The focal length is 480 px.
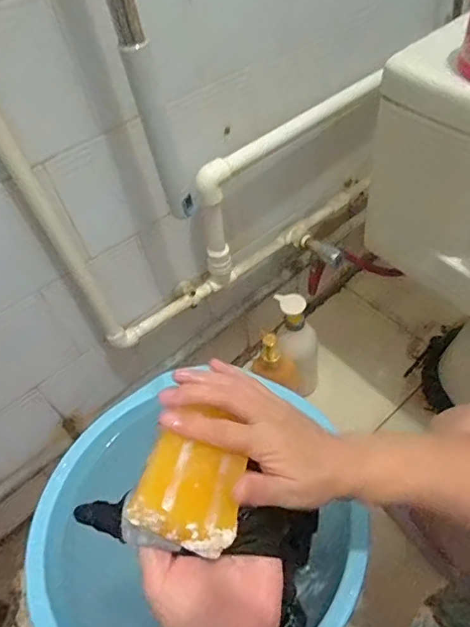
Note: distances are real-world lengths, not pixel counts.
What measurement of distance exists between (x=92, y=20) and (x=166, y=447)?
43.1 cm

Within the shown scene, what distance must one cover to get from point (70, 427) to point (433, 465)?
595mm

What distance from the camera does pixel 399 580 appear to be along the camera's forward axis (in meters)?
0.773

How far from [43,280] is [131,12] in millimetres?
337

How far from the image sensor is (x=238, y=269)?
0.837 metres

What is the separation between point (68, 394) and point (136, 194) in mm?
335

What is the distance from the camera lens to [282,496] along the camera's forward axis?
0.332 metres

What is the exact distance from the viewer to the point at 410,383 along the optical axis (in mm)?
970

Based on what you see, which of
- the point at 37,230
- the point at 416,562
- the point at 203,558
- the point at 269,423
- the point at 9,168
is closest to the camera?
the point at 203,558

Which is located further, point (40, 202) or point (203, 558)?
point (40, 202)

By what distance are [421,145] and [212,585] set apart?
0.504 meters

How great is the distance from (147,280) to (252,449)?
451 mm

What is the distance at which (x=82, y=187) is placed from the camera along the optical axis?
1.942ft

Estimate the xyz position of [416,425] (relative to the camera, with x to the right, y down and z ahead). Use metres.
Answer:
(0.357, 0.218, 0.914)

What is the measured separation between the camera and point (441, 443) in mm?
378

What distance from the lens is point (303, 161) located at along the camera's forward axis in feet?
3.130

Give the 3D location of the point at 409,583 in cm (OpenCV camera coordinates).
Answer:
(28.6, 43.9, 76.8)

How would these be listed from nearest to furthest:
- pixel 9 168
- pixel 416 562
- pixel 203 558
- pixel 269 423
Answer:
pixel 203 558, pixel 269 423, pixel 9 168, pixel 416 562

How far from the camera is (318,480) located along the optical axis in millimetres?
348

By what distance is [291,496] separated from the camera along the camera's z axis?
33.6cm

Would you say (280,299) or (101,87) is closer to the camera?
(101,87)

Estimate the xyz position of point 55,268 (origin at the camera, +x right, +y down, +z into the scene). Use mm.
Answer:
(-225, -58, 628)

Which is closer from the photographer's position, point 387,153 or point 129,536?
point 129,536
